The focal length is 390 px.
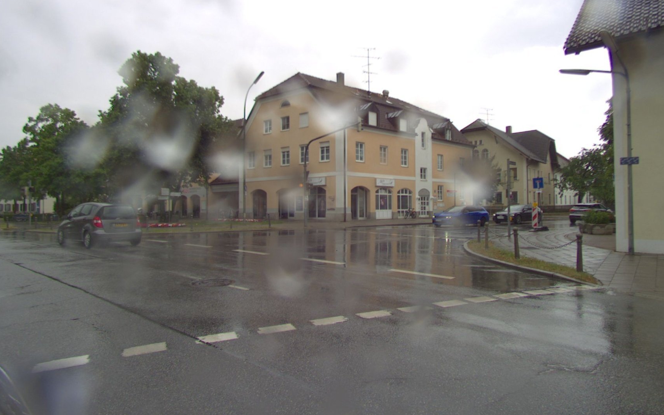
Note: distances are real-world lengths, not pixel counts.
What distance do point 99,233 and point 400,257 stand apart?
2767cm

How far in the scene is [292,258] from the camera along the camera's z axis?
113 feet

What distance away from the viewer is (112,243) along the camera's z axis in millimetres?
12143

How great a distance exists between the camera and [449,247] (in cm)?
4194

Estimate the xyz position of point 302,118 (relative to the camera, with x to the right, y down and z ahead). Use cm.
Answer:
(-254, -757, 3392)

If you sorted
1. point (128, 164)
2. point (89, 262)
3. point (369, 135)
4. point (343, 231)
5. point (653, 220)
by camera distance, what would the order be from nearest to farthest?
point (89, 262)
point (653, 220)
point (128, 164)
point (343, 231)
point (369, 135)

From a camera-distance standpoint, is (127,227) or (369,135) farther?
(369,135)

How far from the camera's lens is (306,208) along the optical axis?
33.9 metres

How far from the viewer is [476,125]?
59.3 meters

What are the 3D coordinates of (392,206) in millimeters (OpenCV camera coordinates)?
(5500, -79, 35601)

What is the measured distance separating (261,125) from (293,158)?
5377mm

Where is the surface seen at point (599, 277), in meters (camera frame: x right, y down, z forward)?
(5.62, 1.43, 8.35)

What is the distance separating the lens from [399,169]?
3624 cm

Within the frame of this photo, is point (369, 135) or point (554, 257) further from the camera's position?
point (369, 135)

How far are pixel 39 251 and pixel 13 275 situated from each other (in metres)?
5.18

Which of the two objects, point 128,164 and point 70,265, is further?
point 128,164

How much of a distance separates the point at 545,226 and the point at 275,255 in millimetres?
22410

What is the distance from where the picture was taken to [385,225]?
30084 millimetres

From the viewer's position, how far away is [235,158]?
44.8 meters

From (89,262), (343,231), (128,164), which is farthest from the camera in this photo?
(343,231)

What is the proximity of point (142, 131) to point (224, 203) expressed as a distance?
22347 mm

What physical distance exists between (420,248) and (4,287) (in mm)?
35007

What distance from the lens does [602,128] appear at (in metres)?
29.9
